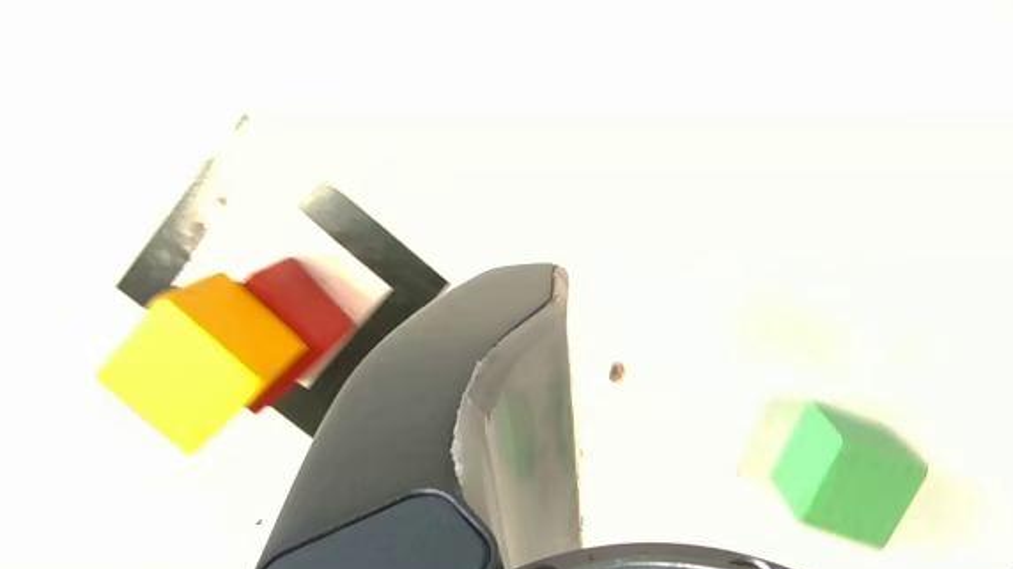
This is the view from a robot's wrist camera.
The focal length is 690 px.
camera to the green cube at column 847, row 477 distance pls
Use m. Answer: Roughly 0.274 meters from the viewpoint.
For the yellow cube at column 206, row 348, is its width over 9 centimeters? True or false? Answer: False
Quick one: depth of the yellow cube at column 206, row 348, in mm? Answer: Looks like 216 millimeters.
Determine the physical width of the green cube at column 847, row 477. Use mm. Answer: Probably around 63 millimeters.
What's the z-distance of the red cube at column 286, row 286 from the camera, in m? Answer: 0.266 meters from the camera.
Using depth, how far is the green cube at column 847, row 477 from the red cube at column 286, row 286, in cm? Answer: 23.2 centimeters or so.
